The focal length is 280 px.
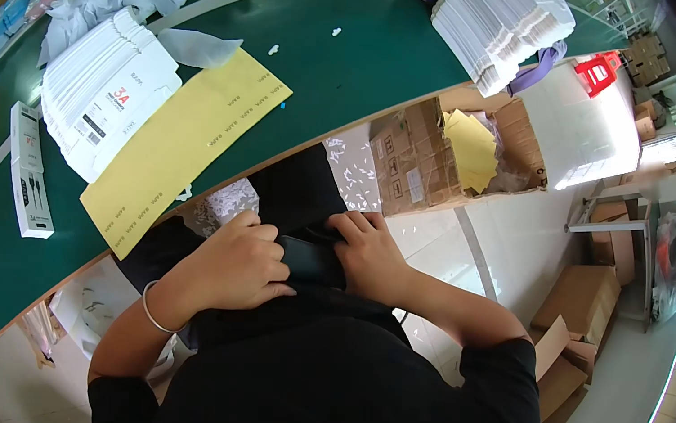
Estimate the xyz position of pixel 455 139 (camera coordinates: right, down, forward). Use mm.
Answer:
(430, -259, 909)

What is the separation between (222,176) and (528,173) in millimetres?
931

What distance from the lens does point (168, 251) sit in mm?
535

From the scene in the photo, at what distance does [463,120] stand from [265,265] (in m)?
0.888

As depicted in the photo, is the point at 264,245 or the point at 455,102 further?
the point at 455,102

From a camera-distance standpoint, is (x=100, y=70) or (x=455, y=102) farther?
(x=455, y=102)

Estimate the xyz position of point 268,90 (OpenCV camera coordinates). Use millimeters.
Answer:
(-88, -162, 335)

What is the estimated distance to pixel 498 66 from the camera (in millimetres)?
358

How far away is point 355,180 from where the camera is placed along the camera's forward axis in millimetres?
1133

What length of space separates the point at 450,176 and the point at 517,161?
417 millimetres

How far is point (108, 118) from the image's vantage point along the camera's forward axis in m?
0.250

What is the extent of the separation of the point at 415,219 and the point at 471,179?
333 mm

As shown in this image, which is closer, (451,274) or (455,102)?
(455,102)

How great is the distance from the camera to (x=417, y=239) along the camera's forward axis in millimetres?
1185

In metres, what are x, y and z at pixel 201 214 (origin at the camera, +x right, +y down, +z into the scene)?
(-0.527, 0.010, 0.981)

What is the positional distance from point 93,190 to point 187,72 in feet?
0.693

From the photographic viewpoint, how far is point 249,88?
1.079 ft

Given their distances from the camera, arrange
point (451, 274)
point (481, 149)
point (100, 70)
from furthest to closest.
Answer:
point (451, 274) → point (481, 149) → point (100, 70)

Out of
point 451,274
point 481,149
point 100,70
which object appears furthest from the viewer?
point 451,274

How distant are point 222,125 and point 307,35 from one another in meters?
0.195

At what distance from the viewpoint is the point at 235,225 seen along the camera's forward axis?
29.4cm

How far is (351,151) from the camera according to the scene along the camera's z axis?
3.764 feet

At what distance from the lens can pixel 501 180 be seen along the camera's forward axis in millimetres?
862
